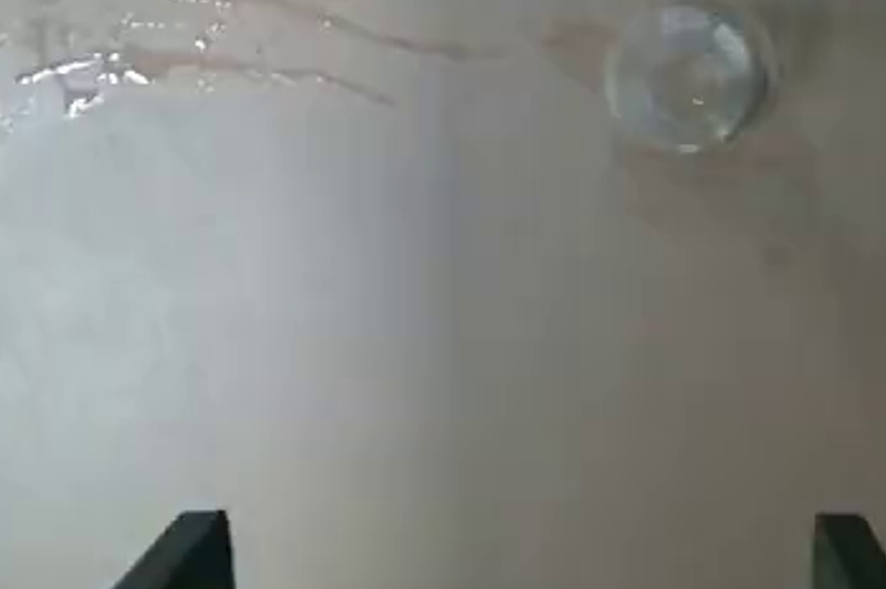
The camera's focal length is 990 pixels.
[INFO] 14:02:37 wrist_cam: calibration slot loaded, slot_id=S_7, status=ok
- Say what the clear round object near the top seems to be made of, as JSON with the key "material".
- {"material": "clear glass or plastic"}
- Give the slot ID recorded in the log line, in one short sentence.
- The slot ID is S_7.
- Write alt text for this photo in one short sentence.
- A clear round object and glossy streaks on a pale surface, seen from above between two dark gripper tips.
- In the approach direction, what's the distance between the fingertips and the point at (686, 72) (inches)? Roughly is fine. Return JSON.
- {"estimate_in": 17}
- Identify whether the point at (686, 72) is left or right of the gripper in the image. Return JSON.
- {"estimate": "right"}
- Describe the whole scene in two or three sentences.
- A pale, greyish surface fills most of the view, brighter on the left and browner on the right. A clear round object sits near the top right, and shiny wet-looking streaks run across the top left. Two dark gripper tips poke in at the bottom corners.
